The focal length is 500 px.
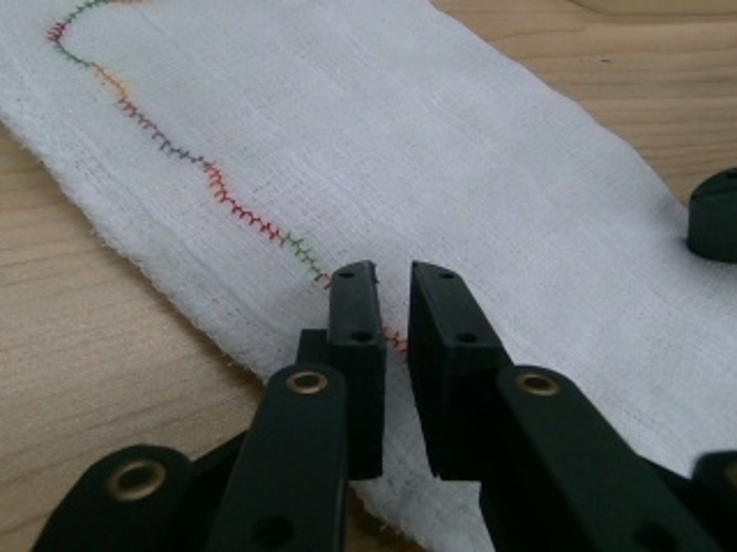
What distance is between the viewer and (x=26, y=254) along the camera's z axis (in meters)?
0.11

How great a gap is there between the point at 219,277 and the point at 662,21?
0.846ft

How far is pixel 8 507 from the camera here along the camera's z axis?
3.30 inches

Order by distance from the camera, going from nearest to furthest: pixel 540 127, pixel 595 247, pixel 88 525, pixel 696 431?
pixel 88 525 < pixel 696 431 < pixel 595 247 < pixel 540 127

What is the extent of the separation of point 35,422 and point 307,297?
0.186 ft

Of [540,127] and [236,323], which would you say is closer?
[236,323]

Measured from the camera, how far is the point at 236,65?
0.14m

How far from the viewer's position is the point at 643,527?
1.90 inches

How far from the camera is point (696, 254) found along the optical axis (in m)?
0.15

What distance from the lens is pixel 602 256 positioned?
0.14 meters

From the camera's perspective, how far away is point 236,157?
0.12 metres

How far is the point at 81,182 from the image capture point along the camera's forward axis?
0.11m

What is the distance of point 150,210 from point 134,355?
0.03 m

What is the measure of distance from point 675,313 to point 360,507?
0.318 ft

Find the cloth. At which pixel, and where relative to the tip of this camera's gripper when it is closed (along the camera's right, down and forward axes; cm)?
(454, 162), offset (2.1, -4.0, 3.0)

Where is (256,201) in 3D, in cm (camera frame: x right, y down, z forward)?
(-2.5, -1.6, 10.8)

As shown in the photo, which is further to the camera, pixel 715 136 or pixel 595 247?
pixel 715 136

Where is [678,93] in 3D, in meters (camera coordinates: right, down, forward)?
(0.131, -0.078, 0.217)
